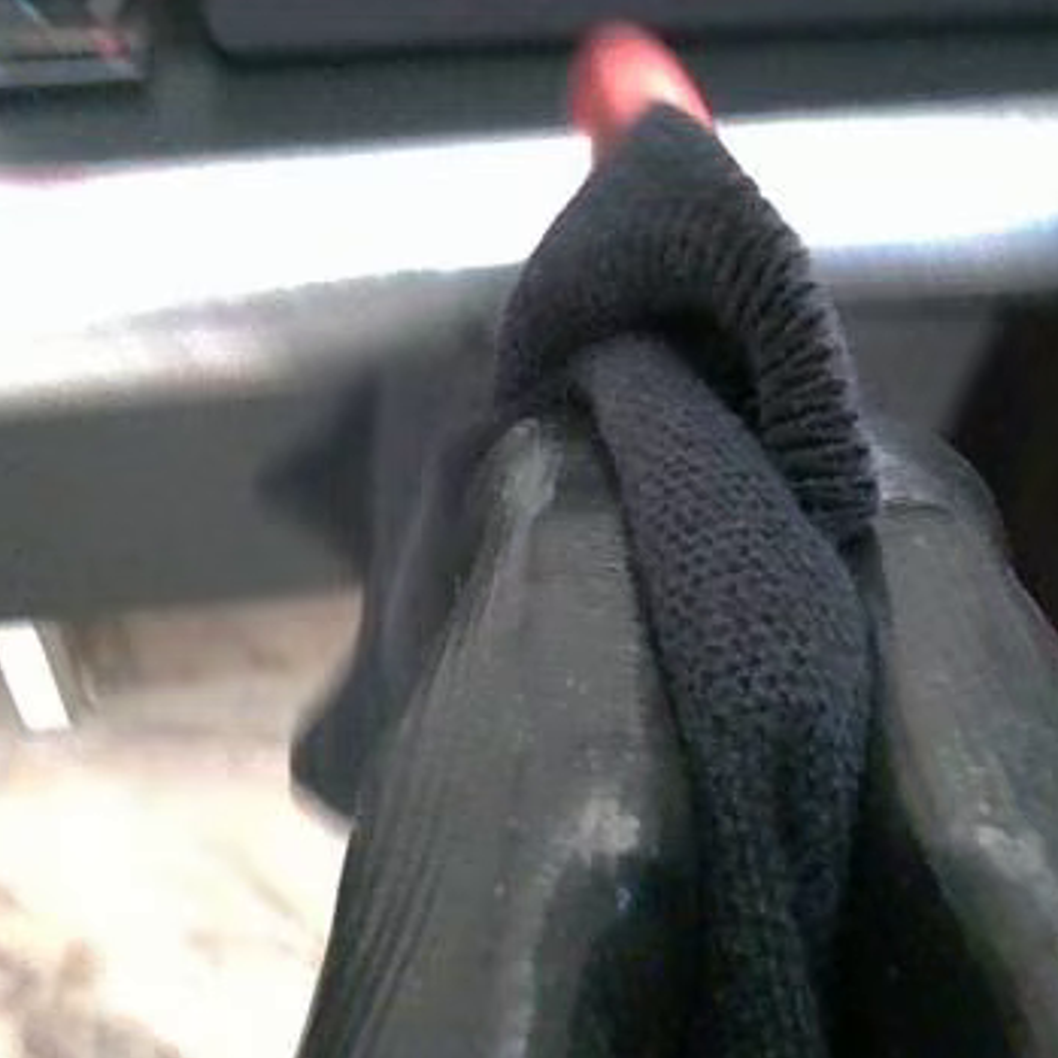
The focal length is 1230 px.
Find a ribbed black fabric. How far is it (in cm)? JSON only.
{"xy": [665, 304], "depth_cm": 7.7}
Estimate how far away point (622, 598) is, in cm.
6.2
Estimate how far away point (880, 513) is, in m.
0.069
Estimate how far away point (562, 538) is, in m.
0.066
